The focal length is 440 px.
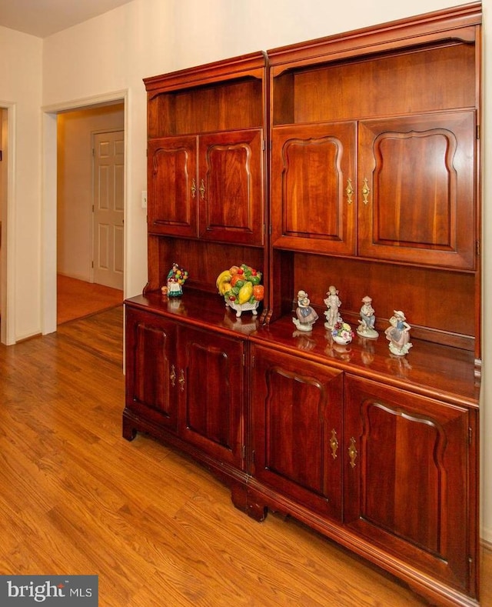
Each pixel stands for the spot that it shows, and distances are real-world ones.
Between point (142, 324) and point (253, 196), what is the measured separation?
0.91m

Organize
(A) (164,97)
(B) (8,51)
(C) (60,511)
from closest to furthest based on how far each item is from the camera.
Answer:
(C) (60,511) < (A) (164,97) < (B) (8,51)

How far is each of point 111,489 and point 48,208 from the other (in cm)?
298

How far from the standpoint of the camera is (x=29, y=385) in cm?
325

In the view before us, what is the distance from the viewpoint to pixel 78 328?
179 inches

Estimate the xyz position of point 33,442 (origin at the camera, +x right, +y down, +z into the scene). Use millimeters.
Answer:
(-1211, 793, 2496)

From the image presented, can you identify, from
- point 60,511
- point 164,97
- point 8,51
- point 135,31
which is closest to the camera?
point 60,511

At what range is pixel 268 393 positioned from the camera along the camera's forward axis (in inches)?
73.1

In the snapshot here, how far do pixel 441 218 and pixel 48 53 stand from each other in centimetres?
384

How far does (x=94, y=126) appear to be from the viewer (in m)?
6.27

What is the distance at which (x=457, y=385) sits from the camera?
1442 mm

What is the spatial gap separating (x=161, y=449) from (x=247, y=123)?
185 cm

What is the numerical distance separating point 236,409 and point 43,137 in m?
3.40

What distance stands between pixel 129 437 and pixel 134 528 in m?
0.72

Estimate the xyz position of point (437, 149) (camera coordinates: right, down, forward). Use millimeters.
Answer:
(663, -533, 1520)

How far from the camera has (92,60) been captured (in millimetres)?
3381

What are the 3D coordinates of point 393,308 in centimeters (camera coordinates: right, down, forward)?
(66, 2, 196)

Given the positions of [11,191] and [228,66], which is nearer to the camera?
[228,66]

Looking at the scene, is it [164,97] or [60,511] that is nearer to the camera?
[60,511]

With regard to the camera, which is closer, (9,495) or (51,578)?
(51,578)

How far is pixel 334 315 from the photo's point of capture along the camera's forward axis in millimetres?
1973

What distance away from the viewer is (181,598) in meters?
1.55

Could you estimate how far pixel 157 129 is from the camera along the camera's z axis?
2.47 meters
